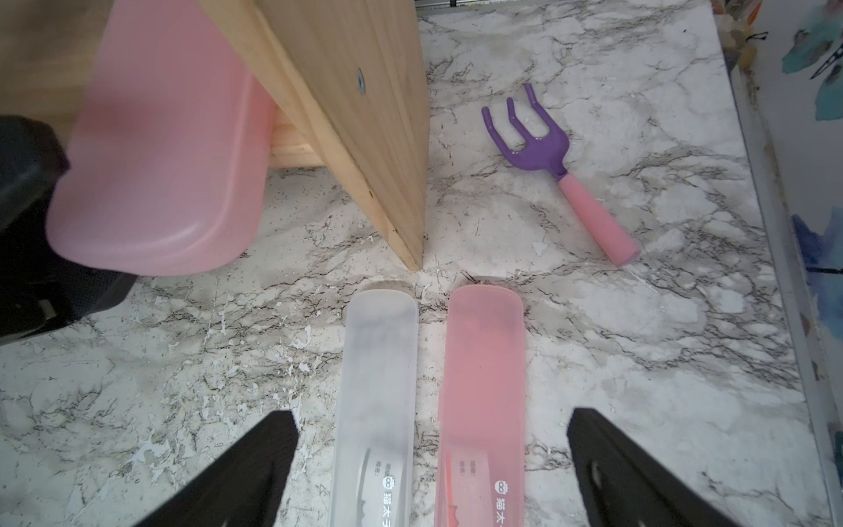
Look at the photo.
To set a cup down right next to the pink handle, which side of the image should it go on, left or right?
right

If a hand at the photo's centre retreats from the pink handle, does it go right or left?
left

